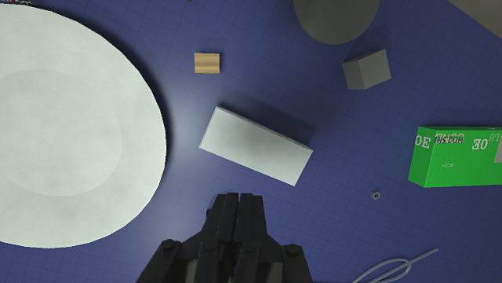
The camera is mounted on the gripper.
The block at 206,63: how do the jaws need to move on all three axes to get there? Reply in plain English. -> Travel 4.0 centimetres left, 7.6 centimetres up and 11.6 centimetres forward.
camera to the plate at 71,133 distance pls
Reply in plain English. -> It's 21.3 centimetres away.
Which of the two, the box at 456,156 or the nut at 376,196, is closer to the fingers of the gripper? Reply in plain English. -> The nut is closer.
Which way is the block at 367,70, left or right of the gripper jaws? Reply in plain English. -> The block at 367,70? right.
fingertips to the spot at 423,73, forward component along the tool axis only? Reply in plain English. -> Estimated 17.6 centimetres.
